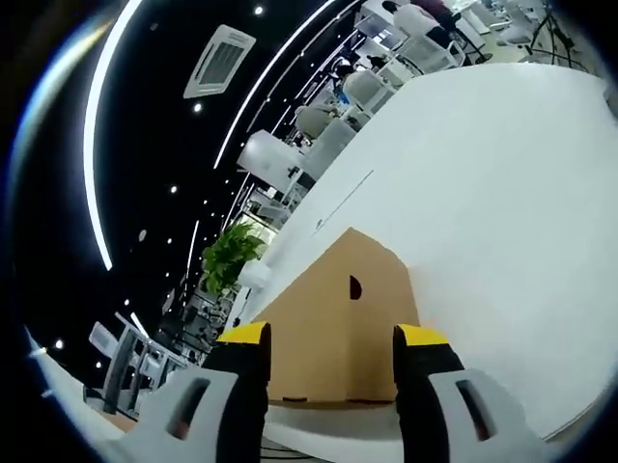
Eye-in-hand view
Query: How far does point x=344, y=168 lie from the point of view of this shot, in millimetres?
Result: The camera is 813 mm from point x=344, y=168.
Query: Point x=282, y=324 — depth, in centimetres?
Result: 20 cm or so.
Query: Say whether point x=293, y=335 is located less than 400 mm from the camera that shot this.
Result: Yes.
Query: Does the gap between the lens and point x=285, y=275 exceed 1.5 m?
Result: No.
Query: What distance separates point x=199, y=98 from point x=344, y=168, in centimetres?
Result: Roughly 281 cm in a straight line.
